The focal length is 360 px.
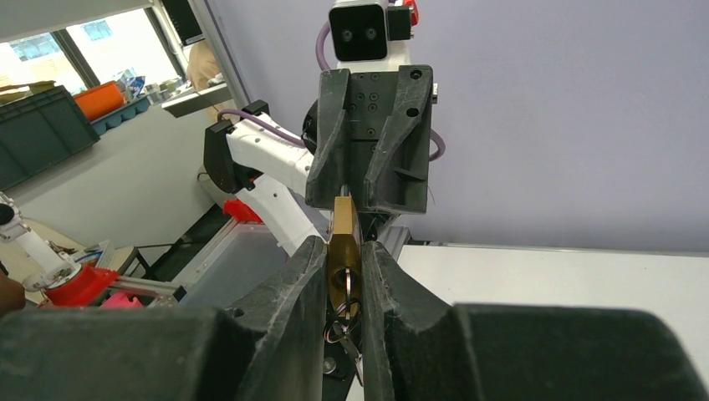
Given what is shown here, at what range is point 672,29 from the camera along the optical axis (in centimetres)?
47.8

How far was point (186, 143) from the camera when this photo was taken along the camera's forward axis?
2587 millimetres

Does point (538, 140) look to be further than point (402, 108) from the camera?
Yes

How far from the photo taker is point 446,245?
0.801m

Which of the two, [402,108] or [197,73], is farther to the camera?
[197,73]

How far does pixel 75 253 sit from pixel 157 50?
1.674 meters

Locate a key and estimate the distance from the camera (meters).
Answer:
(347, 288), 0.131 meters

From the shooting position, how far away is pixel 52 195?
1.858m

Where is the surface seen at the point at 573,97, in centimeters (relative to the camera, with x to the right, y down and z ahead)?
(35.2, -16.1, 56.8)

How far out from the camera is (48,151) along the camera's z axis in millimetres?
1804

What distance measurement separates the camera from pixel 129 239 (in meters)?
2.200

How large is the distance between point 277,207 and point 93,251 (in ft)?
5.817

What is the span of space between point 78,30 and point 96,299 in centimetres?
214.6

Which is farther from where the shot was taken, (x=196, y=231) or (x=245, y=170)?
(x=196, y=231)

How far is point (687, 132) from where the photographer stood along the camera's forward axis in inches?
21.25

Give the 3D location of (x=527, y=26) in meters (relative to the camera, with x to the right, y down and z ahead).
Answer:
(0.263, -0.257, 0.533)

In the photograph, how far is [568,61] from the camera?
1.777 ft

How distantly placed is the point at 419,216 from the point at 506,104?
12.34 inches

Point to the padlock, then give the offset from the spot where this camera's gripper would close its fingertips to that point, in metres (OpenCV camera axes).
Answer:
[343, 220], offset (-0.001, -0.010, -0.011)
